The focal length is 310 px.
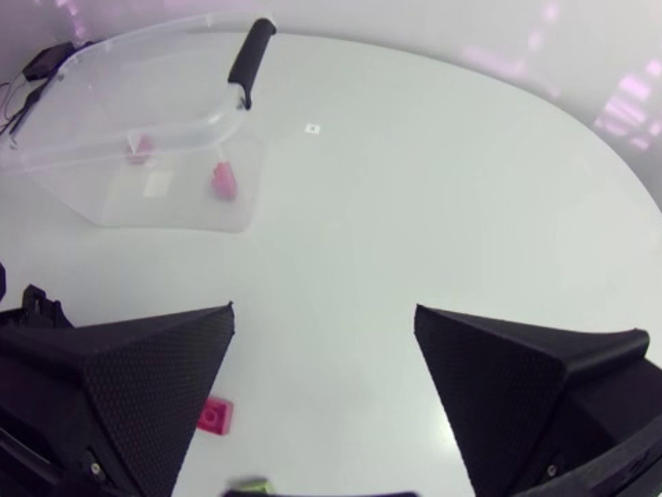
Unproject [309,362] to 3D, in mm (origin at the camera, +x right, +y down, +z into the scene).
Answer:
(-20, 107, 280)

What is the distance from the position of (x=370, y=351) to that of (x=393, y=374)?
0.032m

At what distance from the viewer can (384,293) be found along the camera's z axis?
0.308 meters

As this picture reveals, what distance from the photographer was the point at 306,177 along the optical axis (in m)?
0.366

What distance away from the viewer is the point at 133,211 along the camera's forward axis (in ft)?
1.129

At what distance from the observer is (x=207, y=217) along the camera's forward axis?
1.120 ft

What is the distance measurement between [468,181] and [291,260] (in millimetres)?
241

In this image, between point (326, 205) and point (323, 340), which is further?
point (326, 205)

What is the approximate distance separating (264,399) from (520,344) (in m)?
0.263

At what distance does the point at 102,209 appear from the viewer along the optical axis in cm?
34.4

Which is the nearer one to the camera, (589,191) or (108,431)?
(108,431)

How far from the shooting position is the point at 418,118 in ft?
1.356

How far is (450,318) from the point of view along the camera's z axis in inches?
3.23

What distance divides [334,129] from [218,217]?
192 mm

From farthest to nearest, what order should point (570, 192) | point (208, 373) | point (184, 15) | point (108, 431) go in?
point (184, 15) → point (570, 192) → point (208, 373) → point (108, 431)

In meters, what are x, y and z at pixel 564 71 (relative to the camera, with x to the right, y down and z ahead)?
(0.449, -0.330, 0.401)

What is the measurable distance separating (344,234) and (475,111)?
30.9 centimetres

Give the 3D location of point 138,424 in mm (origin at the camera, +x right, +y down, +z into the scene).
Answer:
(-35, 33, 43)

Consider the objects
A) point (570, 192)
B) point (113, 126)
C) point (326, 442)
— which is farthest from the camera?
point (570, 192)

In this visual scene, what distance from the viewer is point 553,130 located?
1.384 ft

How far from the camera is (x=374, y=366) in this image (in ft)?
0.914

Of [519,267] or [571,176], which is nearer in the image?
[519,267]

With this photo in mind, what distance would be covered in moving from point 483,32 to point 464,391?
1.937ft
